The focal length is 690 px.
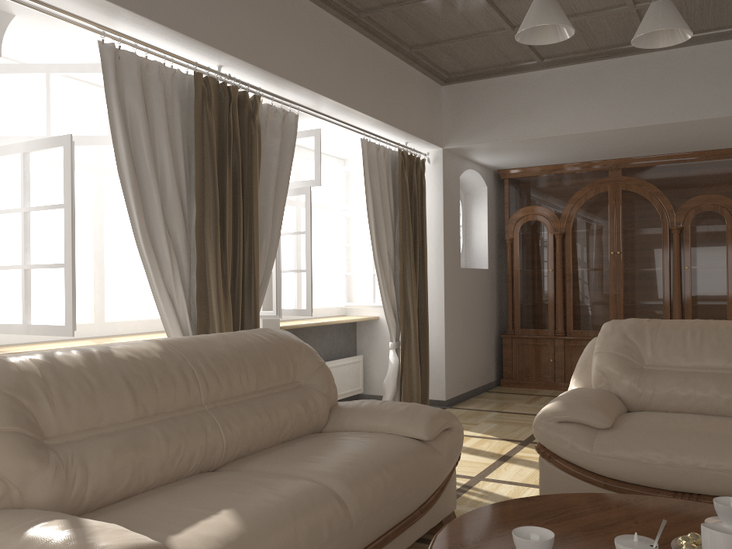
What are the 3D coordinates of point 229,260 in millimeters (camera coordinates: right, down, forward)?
(-749, -74, 3753)

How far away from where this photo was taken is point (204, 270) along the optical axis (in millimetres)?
3542

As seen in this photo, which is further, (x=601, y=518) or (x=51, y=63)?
(x=51, y=63)

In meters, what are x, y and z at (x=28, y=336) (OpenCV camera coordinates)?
(-1.80, 0.33, 3.64)

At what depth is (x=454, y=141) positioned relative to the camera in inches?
239

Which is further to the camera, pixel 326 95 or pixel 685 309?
pixel 685 309

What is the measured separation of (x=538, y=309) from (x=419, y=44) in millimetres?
3188

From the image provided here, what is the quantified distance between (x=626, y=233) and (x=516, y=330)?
1.48 metres

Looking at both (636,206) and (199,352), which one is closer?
(199,352)

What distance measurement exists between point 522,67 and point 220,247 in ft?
10.9

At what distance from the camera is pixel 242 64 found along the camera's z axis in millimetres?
3740

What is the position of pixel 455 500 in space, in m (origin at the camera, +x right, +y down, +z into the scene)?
(0.40, 1.02, 3.09)

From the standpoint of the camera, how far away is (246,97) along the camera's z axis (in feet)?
12.7

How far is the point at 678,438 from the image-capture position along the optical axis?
2907 mm

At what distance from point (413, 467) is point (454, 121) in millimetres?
4082

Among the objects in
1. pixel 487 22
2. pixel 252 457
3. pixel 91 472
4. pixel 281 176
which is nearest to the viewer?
pixel 91 472

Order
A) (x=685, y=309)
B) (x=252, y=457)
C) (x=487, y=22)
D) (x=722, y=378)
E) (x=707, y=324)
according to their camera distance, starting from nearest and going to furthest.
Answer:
(x=252, y=457) → (x=722, y=378) → (x=707, y=324) → (x=487, y=22) → (x=685, y=309)

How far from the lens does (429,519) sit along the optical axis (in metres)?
2.83

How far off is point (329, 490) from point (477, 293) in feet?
16.0

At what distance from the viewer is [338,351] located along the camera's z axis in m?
6.24

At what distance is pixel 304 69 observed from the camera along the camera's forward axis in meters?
4.19

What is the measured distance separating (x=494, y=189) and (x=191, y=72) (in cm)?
425

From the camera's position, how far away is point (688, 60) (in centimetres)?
519
